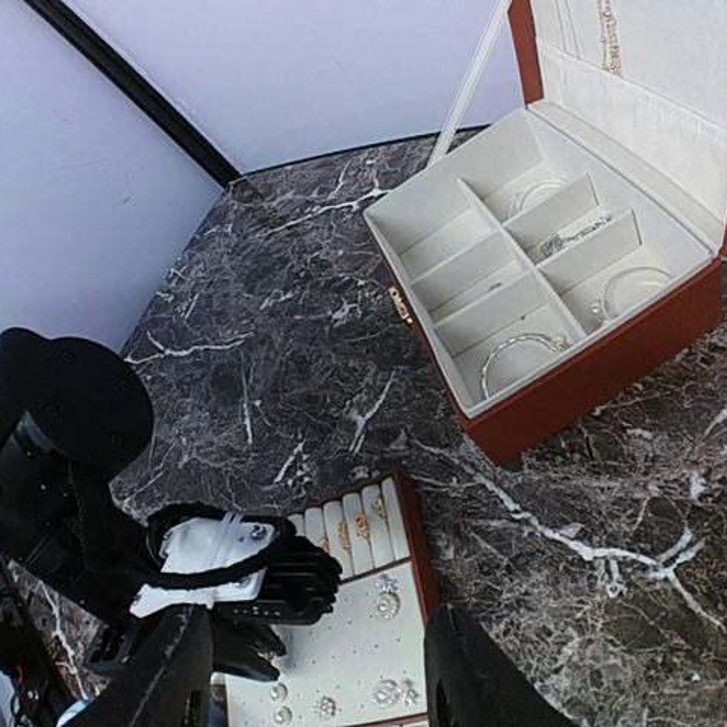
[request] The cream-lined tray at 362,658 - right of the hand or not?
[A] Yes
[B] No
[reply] [A] Yes
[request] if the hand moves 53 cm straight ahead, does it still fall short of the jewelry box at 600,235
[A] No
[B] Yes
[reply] [A] No
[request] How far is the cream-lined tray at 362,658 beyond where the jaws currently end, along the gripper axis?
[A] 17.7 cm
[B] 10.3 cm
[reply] [B] 10.3 cm
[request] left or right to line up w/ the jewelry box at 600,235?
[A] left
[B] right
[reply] [B] right
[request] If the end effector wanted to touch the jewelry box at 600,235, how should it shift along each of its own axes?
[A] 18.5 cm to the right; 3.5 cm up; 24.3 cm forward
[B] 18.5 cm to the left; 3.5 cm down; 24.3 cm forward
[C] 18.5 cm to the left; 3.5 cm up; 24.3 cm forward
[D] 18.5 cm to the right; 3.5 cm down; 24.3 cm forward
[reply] [A] 18.5 cm to the right; 3.5 cm up; 24.3 cm forward
